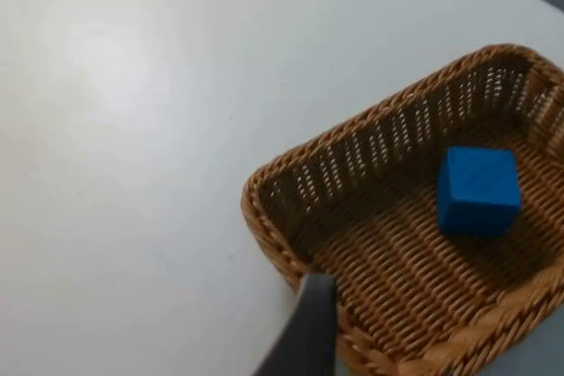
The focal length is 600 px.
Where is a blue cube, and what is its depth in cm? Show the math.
Location: (479, 202)
Edge pixels: (477, 234), (481, 148)
Apparent size = √((481 - 477)² + (234 - 148)²) = 86 px
Physical size ≈ 6.8 cm
Distance = focal length · physical size / apparent size = 600 · 6.8 / 86 = 47.4 cm
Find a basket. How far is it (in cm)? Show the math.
Location: (343, 207)
Edge pixels: (382, 100), (539, 322)
Apparent size = √((539 - 382)² + (322 - 100)²) = 272 px
Physical size ≈ 20.0 cm
Distance = focal length · physical size / apparent size = 600 · 20.0 / 272 = 44.1 cm
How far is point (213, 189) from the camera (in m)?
0.507
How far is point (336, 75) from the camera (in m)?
0.586
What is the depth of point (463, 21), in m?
0.636
